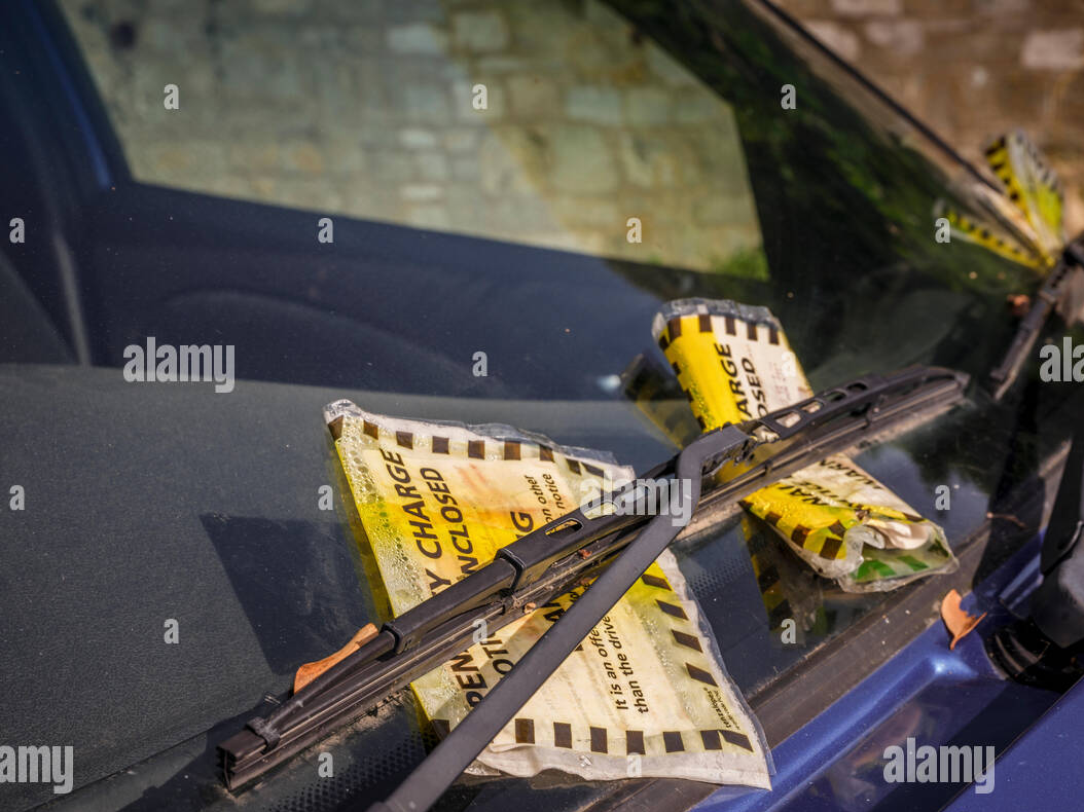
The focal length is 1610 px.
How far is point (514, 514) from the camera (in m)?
0.806
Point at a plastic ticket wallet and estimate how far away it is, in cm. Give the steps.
Position in the image: (618, 662)
Edges: (341, 401), (755, 786)
Apparent span = √((755 − 341)² + (786 − 401)²) = 565 px
True span ≈ 26.9 cm
Depth = focal length × true span ÷ apparent span = 1610 × 26.9 ÷ 565 = 76.7 cm
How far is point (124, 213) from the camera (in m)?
0.896
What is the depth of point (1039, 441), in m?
1.007
